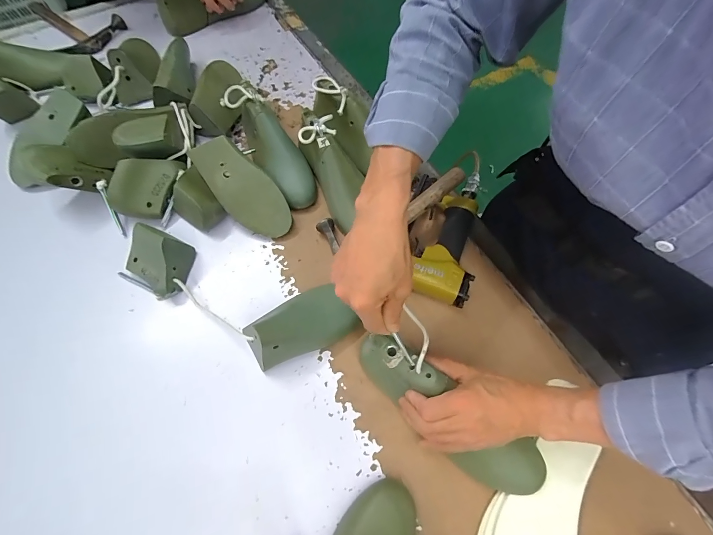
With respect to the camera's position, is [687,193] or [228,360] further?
[228,360]

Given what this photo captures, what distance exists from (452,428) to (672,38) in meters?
0.34

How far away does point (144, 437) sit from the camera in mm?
439

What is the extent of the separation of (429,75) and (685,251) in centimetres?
23.4

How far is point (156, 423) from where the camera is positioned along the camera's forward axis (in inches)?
17.45

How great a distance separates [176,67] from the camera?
1.932ft

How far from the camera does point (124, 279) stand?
495 millimetres

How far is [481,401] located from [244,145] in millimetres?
564

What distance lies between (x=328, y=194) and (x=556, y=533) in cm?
51.7

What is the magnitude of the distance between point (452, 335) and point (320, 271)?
0.704 ft

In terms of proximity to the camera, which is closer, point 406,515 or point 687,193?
point 687,193

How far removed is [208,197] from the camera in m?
0.50

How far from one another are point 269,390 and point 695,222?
1.439 feet

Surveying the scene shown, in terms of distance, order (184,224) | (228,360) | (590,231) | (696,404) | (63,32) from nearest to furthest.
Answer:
(696,404) < (590,231) < (228,360) < (184,224) < (63,32)

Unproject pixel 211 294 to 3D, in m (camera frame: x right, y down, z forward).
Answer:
(-0.216, 0.040, 0.488)

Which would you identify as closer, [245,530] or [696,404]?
[696,404]

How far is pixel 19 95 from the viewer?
1.928ft

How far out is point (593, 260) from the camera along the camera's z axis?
337 millimetres

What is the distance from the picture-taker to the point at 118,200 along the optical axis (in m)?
0.50

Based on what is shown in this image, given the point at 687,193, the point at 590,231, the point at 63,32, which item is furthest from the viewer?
the point at 63,32

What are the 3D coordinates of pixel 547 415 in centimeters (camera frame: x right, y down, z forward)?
(18.8, 14.6, 32.4)

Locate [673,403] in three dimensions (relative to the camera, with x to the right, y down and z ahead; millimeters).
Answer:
(250, 107, 258)

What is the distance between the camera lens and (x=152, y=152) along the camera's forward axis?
0.51 meters
